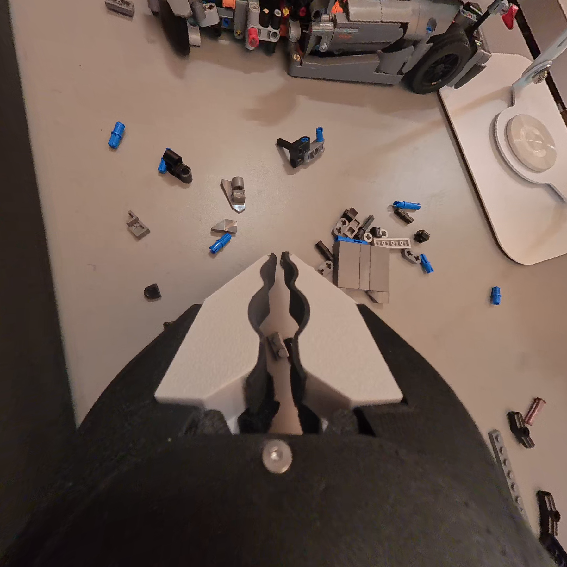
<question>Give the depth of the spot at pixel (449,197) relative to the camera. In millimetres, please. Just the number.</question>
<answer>225</answer>
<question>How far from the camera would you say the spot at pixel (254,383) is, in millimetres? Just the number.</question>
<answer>71</answer>
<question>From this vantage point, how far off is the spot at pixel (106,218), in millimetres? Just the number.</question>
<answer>145</answer>
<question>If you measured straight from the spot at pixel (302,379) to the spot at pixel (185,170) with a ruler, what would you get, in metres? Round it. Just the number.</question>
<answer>0.15</answer>
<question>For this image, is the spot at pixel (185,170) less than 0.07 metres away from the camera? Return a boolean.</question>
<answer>False</answer>
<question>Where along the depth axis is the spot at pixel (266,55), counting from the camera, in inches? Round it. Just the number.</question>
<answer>8</answer>
